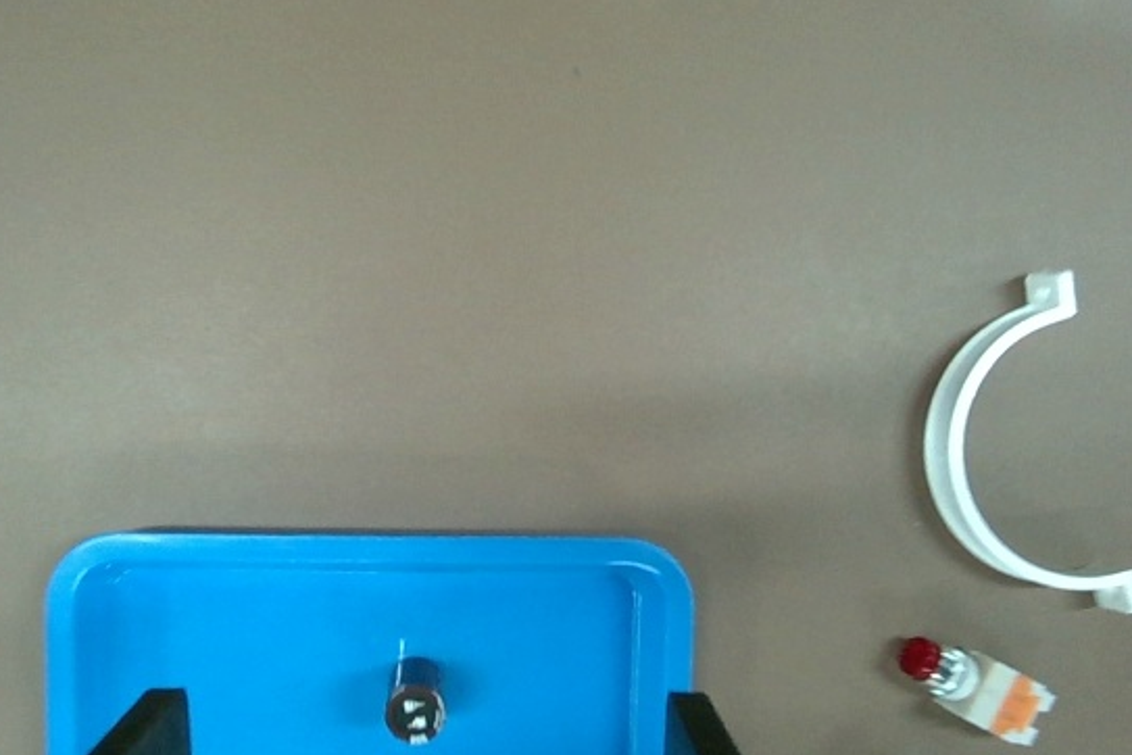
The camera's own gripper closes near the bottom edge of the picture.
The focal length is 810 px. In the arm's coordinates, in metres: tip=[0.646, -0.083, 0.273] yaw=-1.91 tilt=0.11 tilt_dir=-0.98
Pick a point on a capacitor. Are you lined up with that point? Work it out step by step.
Capacitor: at (413, 705)
Where the gripper would land: (427, 552)
Error right in the picture ≈ -0.008 m
Error up in the picture ≈ -0.073 m
Picture right, in the arm's axes = (cos(yaw), sin(yaw)) = (cos(-1.91), sin(-1.91)) = (-0.333, -0.943)
Picture up, in the arm's axes = (-sin(yaw), cos(yaw)) = (0.943, -0.333)
Move = error right × picture right + error up × picture up = -0.008 × (-0.333, -0.943) + (-0.073) × (0.943, -0.333) = (-0.066, 0.032) m
Target = tip + move = (0.646, -0.083) + (-0.066, 0.032) = (0.580, -0.051) m
Length of the move = √((-0.066)² + 0.032²) = 0.073 m
Lined up (within 0.02 m)? 0.073 ≥ 0.02, so no
